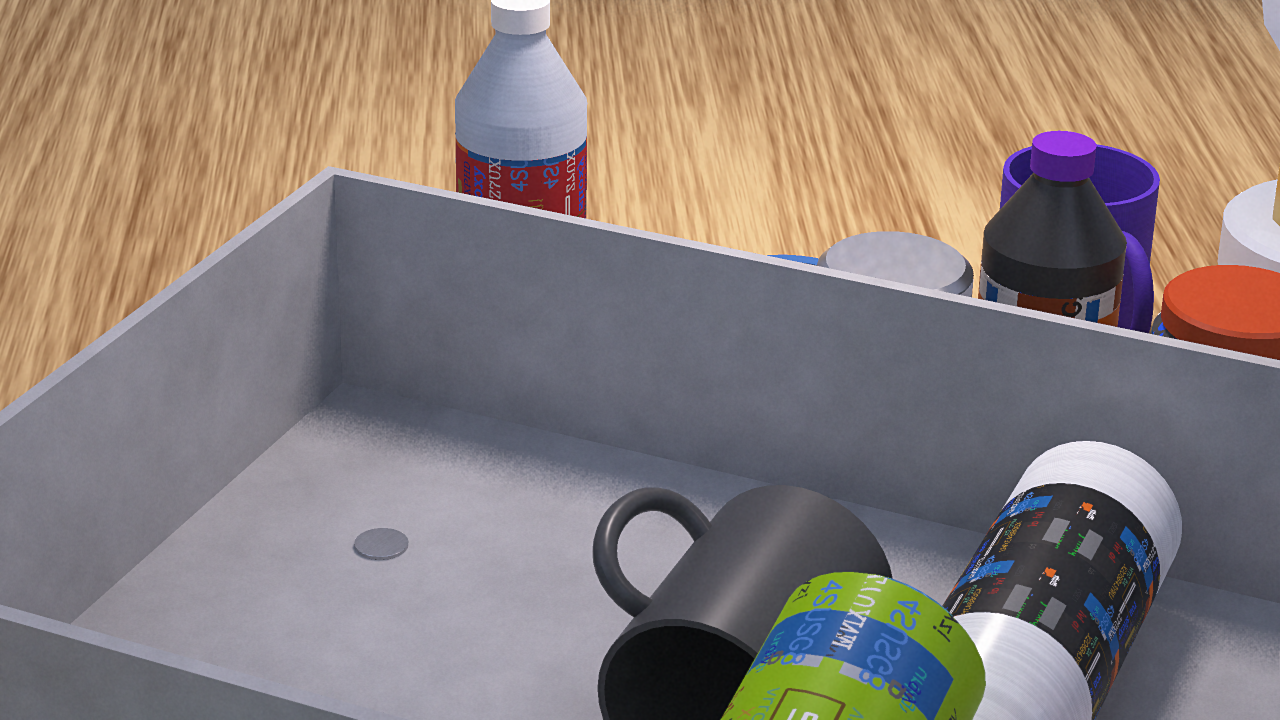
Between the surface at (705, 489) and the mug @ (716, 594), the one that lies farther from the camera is the surface at (705, 489).
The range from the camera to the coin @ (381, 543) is 1.24 m.
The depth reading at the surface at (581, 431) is 1.33 m.
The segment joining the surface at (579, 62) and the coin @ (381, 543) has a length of 0.61 m.
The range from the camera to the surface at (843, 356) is 1.25 m.
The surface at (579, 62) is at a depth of 1.77 m.
